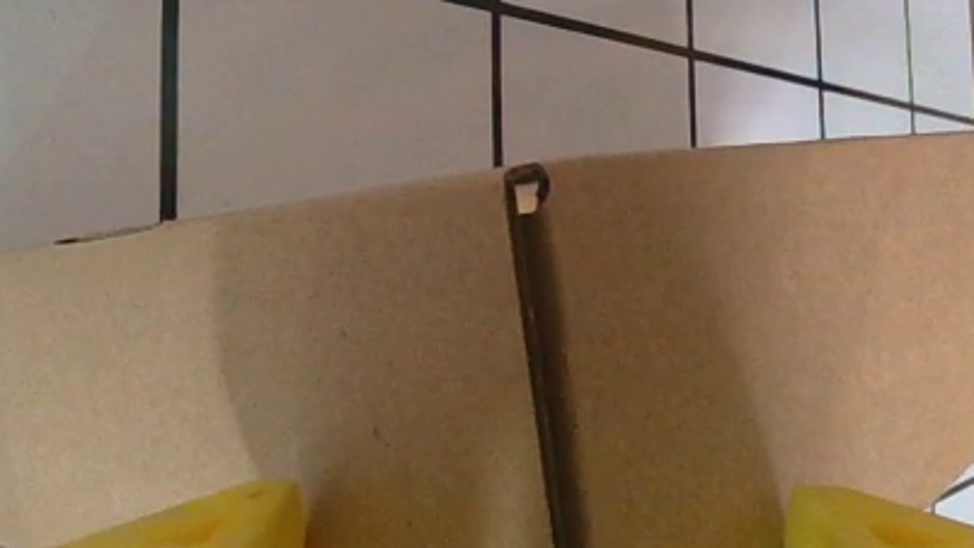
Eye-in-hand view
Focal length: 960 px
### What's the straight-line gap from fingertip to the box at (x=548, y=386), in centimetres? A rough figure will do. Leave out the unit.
3

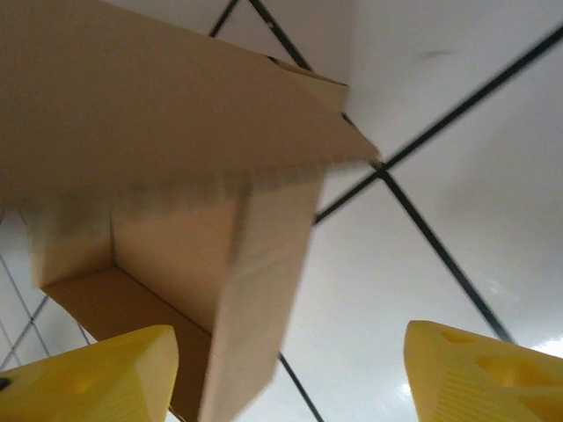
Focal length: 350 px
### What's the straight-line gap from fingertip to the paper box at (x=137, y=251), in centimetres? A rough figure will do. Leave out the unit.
17

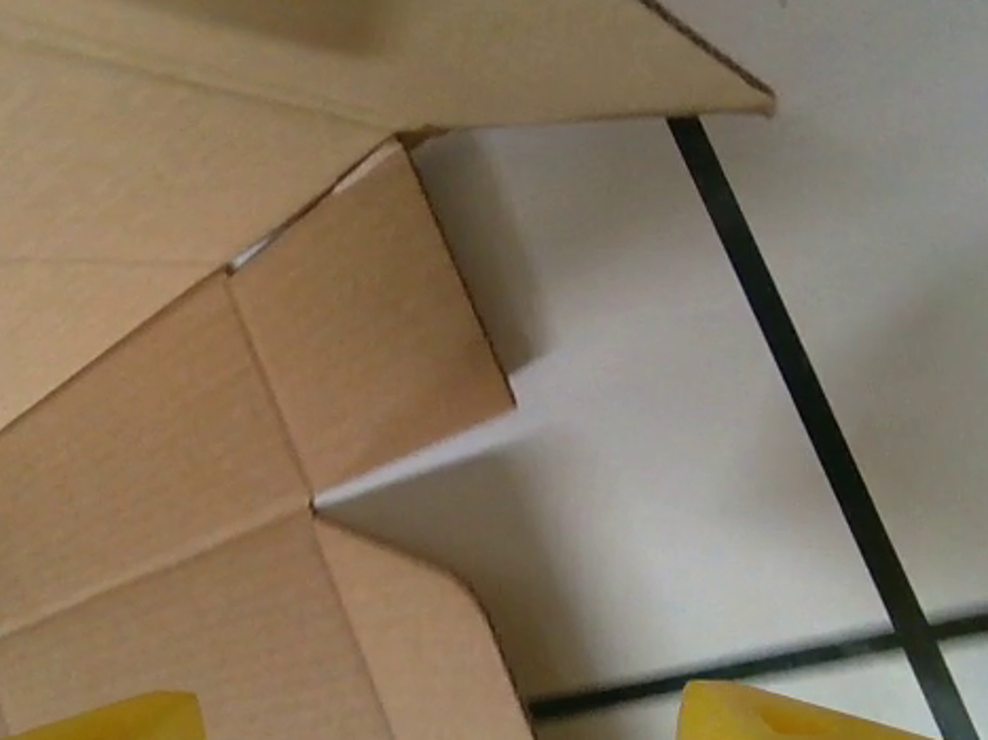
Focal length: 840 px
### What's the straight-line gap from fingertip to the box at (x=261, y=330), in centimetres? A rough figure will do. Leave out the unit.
9

